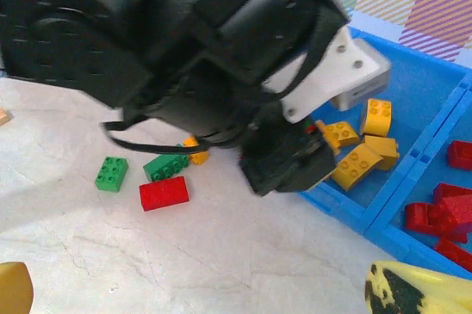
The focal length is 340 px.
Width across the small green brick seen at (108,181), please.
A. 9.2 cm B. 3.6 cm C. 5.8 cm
B
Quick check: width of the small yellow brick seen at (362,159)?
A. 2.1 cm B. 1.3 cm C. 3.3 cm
C
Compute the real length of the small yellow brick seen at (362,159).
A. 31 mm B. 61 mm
B
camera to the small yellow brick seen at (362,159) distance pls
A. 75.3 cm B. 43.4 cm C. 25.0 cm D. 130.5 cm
B
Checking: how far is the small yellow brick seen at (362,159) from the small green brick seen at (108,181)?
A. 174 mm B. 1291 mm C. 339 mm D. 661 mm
C
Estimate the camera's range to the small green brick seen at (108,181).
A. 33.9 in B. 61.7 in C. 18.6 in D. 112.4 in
C
